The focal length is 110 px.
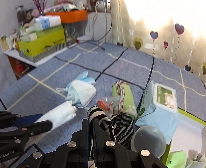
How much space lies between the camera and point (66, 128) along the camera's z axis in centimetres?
23.3

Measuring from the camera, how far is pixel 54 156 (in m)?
0.058

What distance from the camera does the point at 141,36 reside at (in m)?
0.564

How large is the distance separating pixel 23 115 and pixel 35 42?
41.4 centimetres

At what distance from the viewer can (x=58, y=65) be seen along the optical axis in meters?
0.441

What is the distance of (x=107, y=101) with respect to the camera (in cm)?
26.8

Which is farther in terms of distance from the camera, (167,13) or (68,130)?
(167,13)

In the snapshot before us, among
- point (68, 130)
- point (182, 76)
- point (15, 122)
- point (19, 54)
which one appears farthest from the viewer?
point (19, 54)

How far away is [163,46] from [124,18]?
0.890 feet

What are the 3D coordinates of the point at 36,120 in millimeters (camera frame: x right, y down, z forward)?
(-111, 60, 156)

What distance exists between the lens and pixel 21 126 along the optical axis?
0.115 meters

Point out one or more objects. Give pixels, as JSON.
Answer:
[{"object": "green-rimmed white box", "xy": [197, 138]}, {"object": "round clear plastic lid", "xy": [149, 142]}]

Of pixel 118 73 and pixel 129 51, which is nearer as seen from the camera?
pixel 118 73

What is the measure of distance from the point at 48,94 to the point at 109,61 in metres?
0.287

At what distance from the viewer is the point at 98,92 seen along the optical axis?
33.4cm

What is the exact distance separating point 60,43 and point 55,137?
61.8cm

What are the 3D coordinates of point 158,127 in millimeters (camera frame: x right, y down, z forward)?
(120, 87, 202)

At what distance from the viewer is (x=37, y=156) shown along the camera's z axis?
54mm
